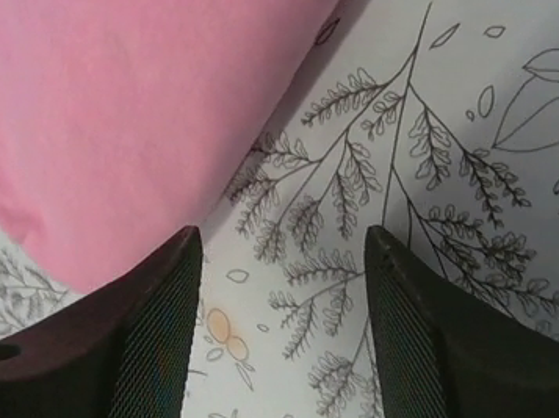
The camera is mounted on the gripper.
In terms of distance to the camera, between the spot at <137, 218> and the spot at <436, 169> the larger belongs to the spot at <137, 218>.
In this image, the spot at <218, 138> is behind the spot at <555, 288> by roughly 30 millimetres.
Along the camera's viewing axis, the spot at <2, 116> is 207 millimetres out.
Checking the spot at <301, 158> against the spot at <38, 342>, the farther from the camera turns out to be the spot at <301, 158>.
